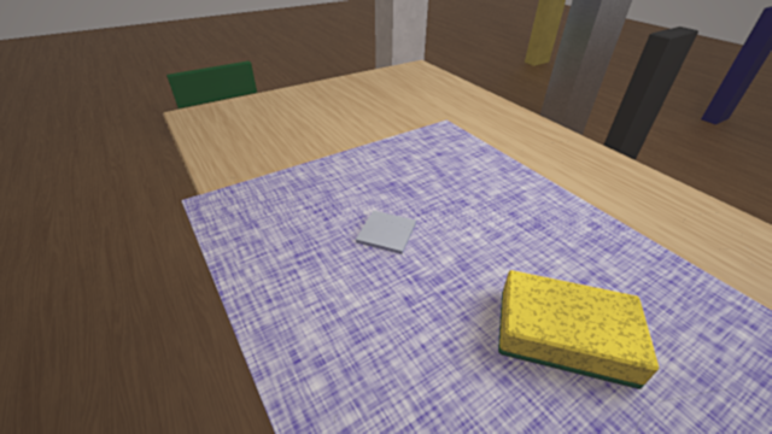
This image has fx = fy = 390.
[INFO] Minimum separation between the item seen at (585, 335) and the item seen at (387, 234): 0.10 meters
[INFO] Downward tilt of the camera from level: 40°
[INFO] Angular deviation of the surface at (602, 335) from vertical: 90°
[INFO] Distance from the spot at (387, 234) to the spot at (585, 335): 0.20 meters
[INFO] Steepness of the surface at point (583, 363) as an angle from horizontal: 89°
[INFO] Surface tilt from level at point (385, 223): 0°
